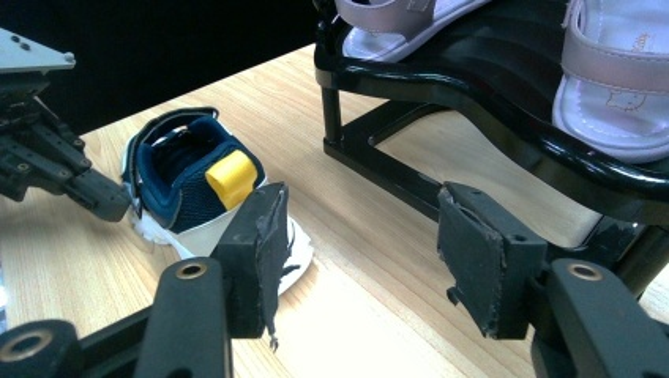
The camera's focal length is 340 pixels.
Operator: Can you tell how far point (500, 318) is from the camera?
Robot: Roughly 7.3cm.
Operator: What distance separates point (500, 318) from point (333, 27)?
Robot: Roughly 26.4cm.
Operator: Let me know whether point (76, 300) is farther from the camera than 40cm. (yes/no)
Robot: No.
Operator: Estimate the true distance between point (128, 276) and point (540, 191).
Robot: Roughly 33.6cm.
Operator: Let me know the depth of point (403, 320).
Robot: Roughly 21.5cm.
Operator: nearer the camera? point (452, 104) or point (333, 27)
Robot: Point (452, 104).
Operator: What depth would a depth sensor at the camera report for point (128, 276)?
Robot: Roughly 26.0cm.
